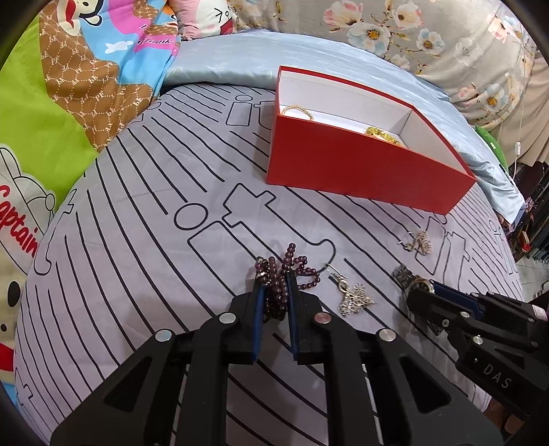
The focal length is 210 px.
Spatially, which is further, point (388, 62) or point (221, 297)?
point (388, 62)

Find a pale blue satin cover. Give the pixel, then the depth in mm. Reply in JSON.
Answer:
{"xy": [240, 58], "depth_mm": 327}

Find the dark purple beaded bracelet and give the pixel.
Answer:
[278,274]

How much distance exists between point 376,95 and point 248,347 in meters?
0.344

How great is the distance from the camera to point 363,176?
16.4 cm

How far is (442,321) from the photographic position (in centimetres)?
9.1

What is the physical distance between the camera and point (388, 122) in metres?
0.284

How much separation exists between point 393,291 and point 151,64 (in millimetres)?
481

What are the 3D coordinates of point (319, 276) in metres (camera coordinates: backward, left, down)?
(-0.138, -0.030, 0.036)

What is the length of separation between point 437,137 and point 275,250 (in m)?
0.271

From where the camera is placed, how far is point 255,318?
3.16 inches

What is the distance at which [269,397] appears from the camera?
9.0 centimetres

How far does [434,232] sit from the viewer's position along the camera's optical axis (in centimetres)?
17.8

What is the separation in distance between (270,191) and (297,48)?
25.29 inches

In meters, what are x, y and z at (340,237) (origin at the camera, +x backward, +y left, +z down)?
(-0.158, -0.051, 0.011)

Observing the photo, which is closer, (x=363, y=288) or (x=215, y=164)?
(x=363, y=288)

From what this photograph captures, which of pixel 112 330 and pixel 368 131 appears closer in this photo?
pixel 112 330

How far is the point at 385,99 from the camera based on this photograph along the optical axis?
25.4cm

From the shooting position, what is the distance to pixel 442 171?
0.478 feet
